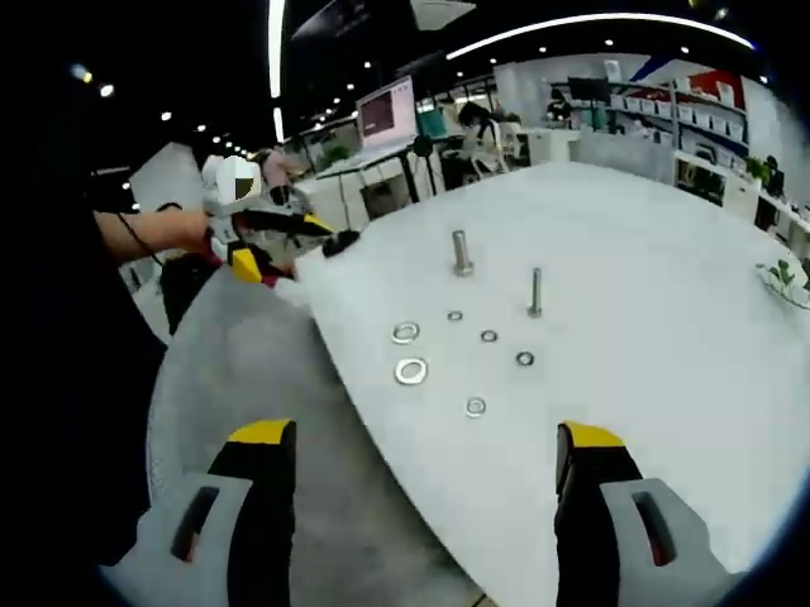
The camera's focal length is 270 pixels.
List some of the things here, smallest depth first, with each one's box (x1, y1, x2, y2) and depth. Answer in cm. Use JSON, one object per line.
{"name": "metal washer", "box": [466, 397, 486, 419], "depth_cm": 21.0}
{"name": "metal washer", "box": [515, 352, 535, 367], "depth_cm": 23.4}
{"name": "metal washer", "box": [395, 358, 428, 386], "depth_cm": 25.5}
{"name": "metal bolt", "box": [528, 268, 542, 317], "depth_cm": 27.7}
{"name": "metal washer", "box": [391, 321, 420, 345], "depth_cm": 31.0}
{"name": "metal bolt", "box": [452, 230, 473, 277], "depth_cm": 37.5}
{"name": "computer monitor", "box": [357, 77, 416, 148], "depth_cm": 78.1}

